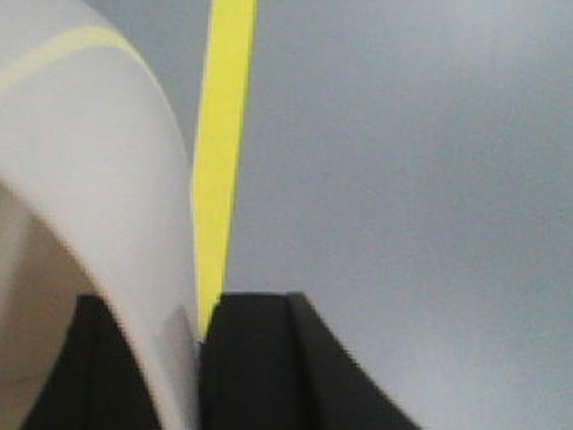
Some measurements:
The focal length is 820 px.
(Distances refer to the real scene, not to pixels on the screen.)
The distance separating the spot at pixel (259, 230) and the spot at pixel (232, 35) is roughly 24.7 centimeters.
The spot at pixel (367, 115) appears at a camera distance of 102.8 centimeters.
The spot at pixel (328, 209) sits 102.7 centimeters from the camera.
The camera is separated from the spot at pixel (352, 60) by 102.7 centimeters.
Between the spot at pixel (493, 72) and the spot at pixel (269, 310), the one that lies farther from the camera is the spot at pixel (493, 72).
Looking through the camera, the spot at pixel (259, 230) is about 102.3 centimeters away.
